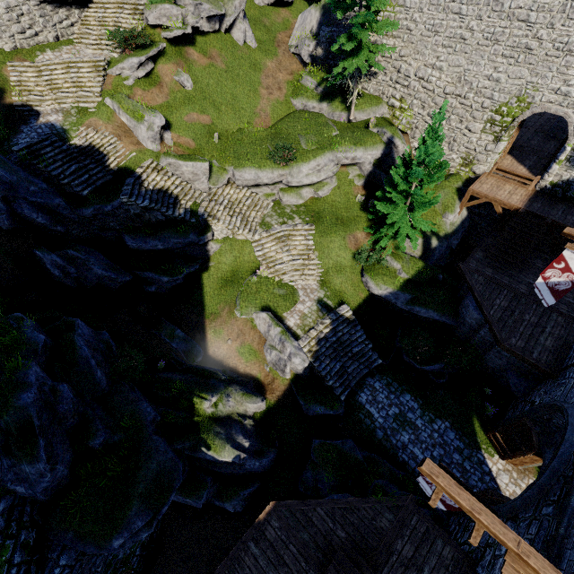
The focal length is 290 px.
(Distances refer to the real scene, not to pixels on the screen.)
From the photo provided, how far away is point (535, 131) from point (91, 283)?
112 feet

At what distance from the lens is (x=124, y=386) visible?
1323cm

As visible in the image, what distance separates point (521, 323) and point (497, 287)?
237cm

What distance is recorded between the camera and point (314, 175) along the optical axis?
19.2m

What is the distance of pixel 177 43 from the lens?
64.4 ft

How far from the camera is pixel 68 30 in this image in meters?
19.6

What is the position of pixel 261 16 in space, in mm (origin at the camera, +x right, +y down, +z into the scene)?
(-2146, -22701, 24094)

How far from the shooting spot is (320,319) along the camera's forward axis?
56.0ft

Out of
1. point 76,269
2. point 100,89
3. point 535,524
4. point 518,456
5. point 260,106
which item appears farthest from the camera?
point 260,106

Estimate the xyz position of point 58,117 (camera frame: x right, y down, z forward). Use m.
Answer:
(-13.62, -10.09, 17.12)

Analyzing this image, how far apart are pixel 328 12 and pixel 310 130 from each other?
31.3 feet

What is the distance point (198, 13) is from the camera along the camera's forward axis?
19641 millimetres

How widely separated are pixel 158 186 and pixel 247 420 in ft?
48.4

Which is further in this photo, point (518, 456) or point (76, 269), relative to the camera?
point (76, 269)

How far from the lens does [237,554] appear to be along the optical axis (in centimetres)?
1009

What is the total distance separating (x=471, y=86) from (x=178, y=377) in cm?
2437

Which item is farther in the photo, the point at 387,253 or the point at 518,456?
the point at 387,253

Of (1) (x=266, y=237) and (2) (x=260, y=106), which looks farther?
(2) (x=260, y=106)

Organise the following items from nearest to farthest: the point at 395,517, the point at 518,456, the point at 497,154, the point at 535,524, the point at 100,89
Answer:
the point at 535,524
the point at 395,517
the point at 518,456
the point at 100,89
the point at 497,154

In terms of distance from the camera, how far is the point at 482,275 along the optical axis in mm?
16938

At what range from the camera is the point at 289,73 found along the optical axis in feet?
76.4

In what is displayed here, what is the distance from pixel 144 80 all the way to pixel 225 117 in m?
5.39

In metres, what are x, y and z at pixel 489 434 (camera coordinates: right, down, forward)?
(10.70, 7.80, 15.18)
